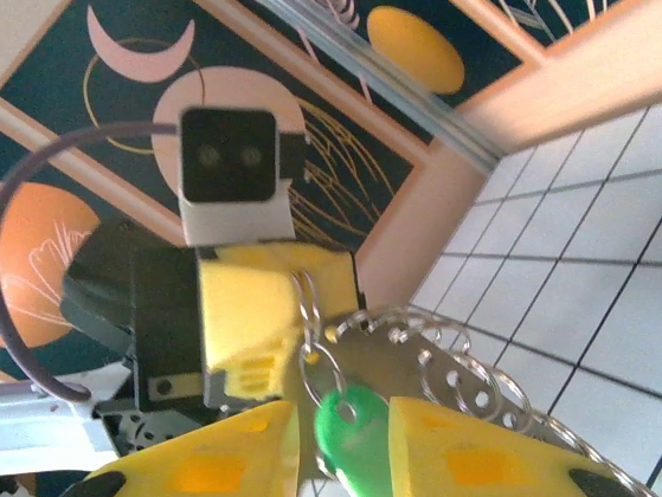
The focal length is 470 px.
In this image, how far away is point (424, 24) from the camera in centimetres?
65.0

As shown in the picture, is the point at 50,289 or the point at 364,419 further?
the point at 50,289

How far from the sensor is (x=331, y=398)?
12.0cm

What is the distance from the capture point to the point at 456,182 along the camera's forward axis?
0.84m

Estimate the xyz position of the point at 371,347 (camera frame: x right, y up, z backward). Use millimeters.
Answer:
(11, -27, -127)

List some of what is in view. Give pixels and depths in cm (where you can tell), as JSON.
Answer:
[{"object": "green key", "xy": [352, 433], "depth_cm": 11.5}, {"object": "keyring", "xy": [338, 369]}]

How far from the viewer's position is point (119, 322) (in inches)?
10.18

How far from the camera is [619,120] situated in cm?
53.8

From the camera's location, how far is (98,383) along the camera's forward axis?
1.035ft

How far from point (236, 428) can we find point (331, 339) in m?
0.05

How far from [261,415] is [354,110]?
2.572 feet

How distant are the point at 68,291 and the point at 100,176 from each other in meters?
0.56

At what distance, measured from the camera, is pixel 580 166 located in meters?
0.55

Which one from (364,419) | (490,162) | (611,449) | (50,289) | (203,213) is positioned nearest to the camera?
(364,419)

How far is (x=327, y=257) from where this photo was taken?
0.15 metres

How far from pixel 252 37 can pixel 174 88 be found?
0.513 ft

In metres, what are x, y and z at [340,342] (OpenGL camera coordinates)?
(0.003, -0.026, -0.128)

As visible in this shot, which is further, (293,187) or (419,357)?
(293,187)
